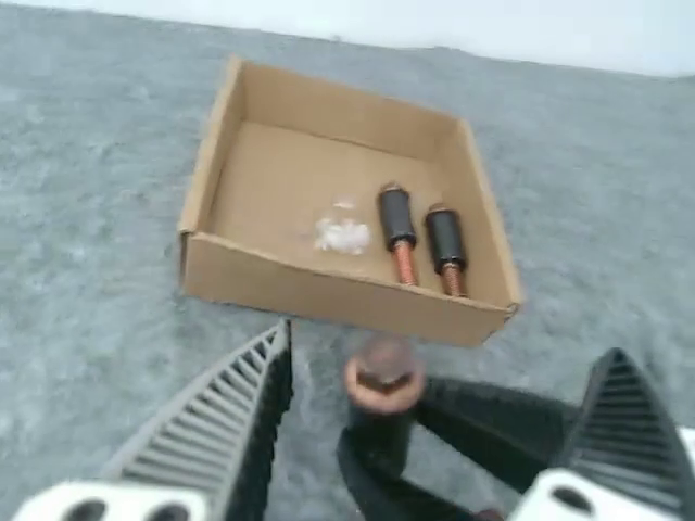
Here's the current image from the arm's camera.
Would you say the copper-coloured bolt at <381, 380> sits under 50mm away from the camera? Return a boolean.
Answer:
False
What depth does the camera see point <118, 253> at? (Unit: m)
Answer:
0.236m.
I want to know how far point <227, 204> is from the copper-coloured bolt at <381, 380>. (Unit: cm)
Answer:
19.2cm.
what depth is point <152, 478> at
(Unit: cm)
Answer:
7.8cm.
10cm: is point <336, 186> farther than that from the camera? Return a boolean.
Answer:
True
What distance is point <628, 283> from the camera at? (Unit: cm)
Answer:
30.8cm.
